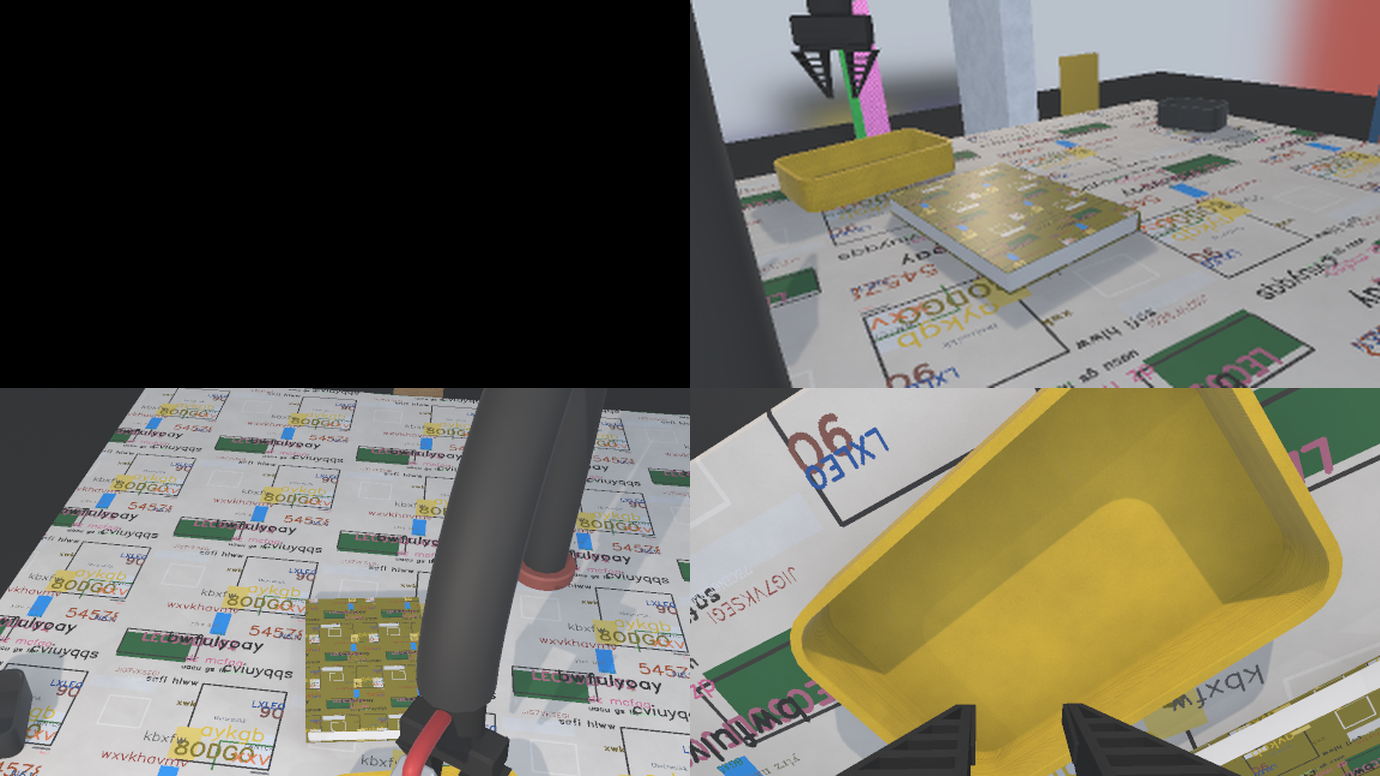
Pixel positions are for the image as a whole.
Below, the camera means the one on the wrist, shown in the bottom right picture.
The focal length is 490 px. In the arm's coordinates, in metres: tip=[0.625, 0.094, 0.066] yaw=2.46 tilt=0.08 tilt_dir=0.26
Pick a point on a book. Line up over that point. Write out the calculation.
Book: at (1321, 761)
Where the gripper would land: (1014, 581)
Error right in the image ~ 0.159 m
Error up in the image ~ -0.090 m
Image right, in the arm's axes = (cos(yaw), sin(yaw)) = (cos(2.46), sin(2.46)) = (-0.777, 0.630)
Image up, in the arm's axes = (-sin(yaw), cos(yaw)) = (-0.630, -0.777)
Move = error right * image right + error up * image up = 0.159 * (-0.777, 0.630) + (-0.090) * (-0.630, -0.777) = (-0.067, 0.170) m
Goal = tip + move = (0.625, 0.094) + (-0.067, 0.170) = (0.558, 0.264) m
Distance to move = sqrt((-0.067)**2 + 0.170**2) = 0.183 m
Lined up to begin with (within 0.02 m)? 0.183 >= 0.02, so no
